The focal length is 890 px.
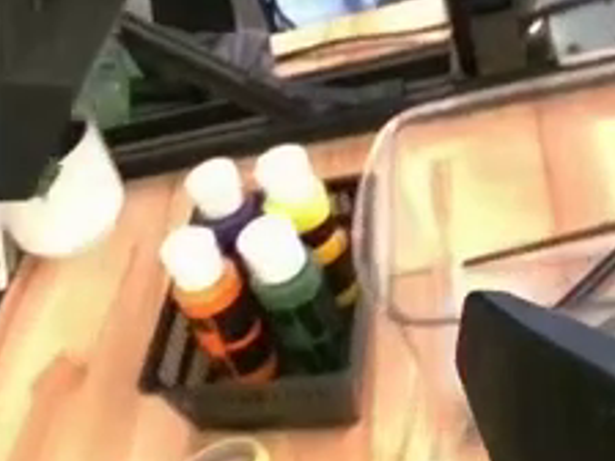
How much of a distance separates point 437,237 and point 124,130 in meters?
0.302

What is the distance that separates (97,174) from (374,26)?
0.939 ft

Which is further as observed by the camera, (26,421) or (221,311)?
(26,421)

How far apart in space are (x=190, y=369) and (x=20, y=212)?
20.5 cm

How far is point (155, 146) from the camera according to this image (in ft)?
2.302

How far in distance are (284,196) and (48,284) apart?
23.3 centimetres

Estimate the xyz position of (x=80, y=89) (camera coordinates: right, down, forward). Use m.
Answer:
(-0.065, -0.041, 0.250)

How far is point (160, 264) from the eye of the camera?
23.99 inches

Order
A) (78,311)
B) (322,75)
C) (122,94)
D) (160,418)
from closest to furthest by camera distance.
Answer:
(160,418) → (122,94) → (78,311) → (322,75)

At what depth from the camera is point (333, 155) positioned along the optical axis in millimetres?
656

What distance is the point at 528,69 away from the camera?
0.625m

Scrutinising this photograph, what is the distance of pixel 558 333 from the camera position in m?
0.100

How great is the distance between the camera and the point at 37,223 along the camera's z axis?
0.615 meters

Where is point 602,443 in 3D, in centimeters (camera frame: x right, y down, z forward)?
(2.6, 1.9, 9.0)

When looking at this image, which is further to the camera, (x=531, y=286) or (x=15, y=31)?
(x=531, y=286)

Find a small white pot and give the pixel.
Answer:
(67, 198)

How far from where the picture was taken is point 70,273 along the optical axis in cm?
62.9

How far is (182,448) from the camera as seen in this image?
481 millimetres
